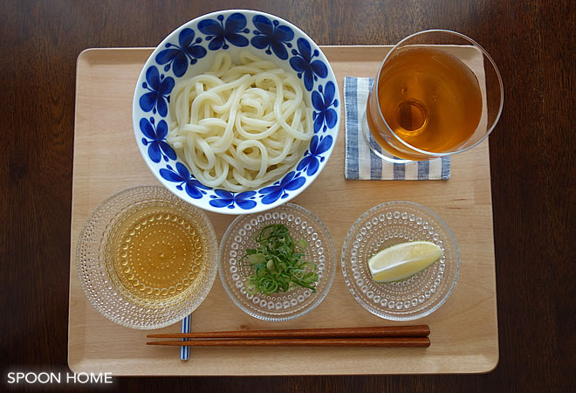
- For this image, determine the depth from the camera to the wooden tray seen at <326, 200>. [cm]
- about 42.5 centimetres
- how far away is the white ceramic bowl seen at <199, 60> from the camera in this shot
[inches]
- about 15.6 inches
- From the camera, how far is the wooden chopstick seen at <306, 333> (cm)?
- about 41.4 centimetres
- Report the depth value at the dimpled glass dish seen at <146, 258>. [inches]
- about 17.0 inches
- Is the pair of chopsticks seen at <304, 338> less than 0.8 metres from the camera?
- yes
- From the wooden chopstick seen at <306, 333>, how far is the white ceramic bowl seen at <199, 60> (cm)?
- about 23.3 centimetres
